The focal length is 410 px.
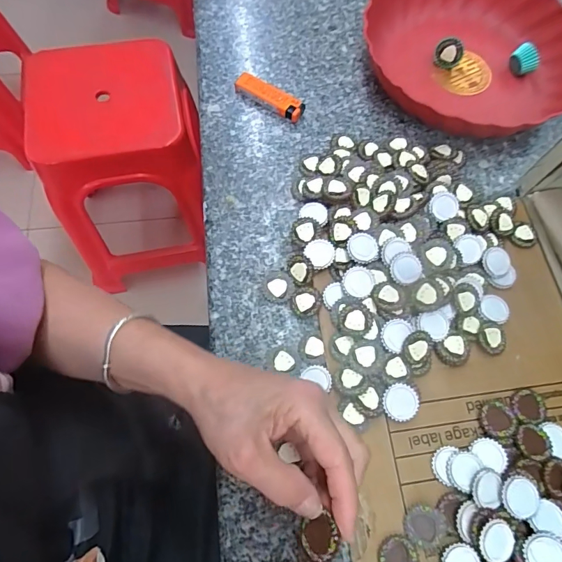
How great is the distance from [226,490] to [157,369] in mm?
116

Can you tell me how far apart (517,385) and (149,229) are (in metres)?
1.089

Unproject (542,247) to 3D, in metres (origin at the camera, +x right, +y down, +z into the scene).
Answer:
(0.251, -0.032, 0.388)

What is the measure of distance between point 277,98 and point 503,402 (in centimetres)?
36.4

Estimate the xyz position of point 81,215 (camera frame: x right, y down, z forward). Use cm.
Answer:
(-40.6, -13.5, 85.6)

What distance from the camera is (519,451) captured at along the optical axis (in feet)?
1.029

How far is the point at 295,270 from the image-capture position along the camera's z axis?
36.8 centimetres

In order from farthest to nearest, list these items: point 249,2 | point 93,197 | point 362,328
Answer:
1. point 93,197
2. point 249,2
3. point 362,328

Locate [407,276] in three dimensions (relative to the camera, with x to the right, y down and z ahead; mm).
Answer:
(108, -4, 349)

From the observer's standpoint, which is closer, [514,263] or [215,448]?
[215,448]

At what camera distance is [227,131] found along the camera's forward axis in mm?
440

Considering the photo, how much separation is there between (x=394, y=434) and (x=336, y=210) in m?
0.198

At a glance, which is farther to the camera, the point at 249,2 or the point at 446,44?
the point at 249,2

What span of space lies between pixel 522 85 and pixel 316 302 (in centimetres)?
37.5

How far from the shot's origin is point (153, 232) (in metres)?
1.233

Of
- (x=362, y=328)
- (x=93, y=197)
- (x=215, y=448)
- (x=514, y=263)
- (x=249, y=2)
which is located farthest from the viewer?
(x=93, y=197)

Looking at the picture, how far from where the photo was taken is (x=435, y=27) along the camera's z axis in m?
0.490

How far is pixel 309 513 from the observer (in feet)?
0.780

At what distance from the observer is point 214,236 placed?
0.396m

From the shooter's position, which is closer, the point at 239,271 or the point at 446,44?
the point at 239,271

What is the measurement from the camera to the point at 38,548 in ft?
0.831

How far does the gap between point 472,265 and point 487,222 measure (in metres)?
0.048

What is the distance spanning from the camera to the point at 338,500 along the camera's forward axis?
0.753 feet
